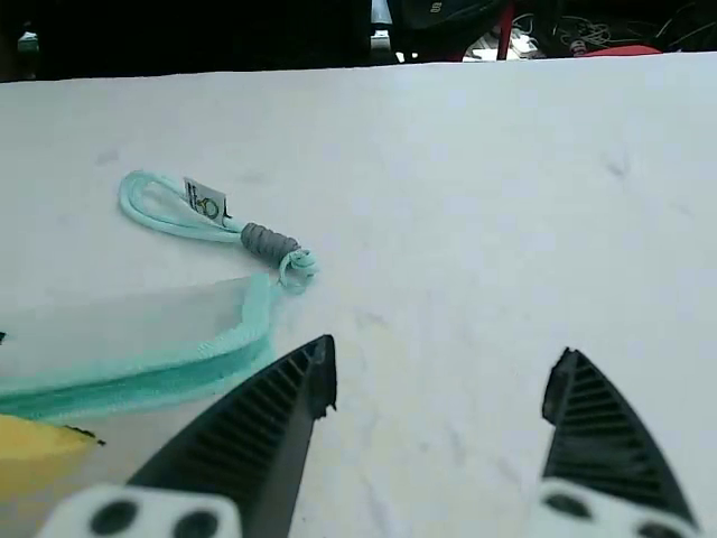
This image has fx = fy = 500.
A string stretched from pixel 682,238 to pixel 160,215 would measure 31.2cm.
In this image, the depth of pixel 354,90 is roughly 39.5cm.
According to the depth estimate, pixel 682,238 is 29.9cm from the camera.
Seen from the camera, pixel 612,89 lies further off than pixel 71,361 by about 15.1cm.
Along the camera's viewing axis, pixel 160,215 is 30.8cm out.
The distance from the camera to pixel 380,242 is 29.7cm.
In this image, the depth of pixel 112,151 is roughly 34.6cm.
